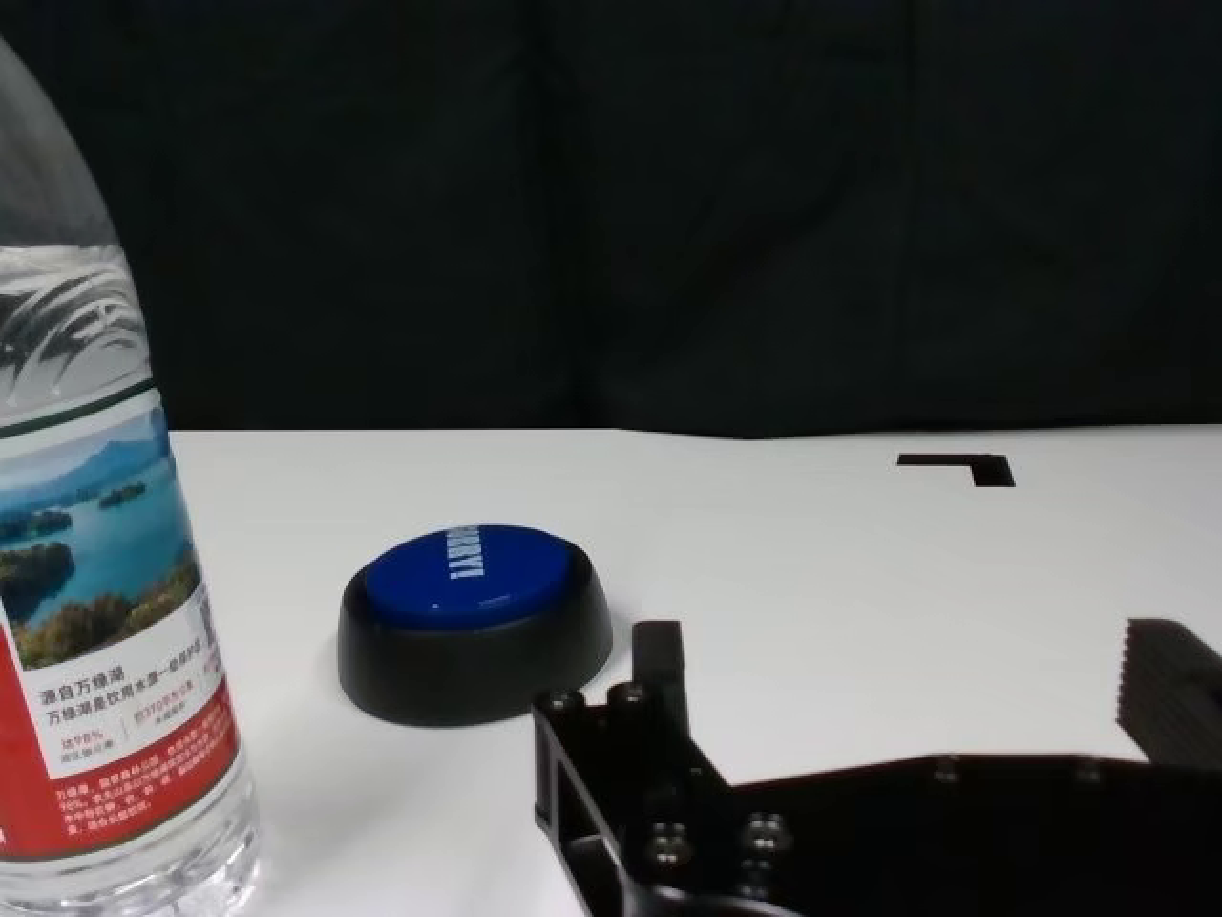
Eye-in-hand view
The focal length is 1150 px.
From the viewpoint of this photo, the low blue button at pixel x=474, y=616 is 13in away.
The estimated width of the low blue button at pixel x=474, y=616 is 3in.
